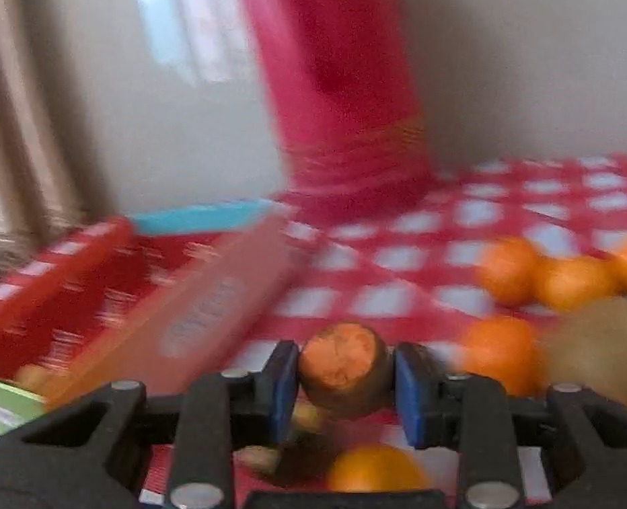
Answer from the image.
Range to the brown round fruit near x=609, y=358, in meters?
0.159 meters.

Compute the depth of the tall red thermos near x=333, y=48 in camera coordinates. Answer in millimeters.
384 millimeters.

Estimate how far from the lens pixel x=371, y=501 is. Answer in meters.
0.058 meters.

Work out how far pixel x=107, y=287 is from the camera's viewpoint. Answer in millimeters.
421 millimeters.

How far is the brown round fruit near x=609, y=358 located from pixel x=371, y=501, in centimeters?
14.3 centimeters.

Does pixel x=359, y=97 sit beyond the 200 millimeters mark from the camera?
Yes.

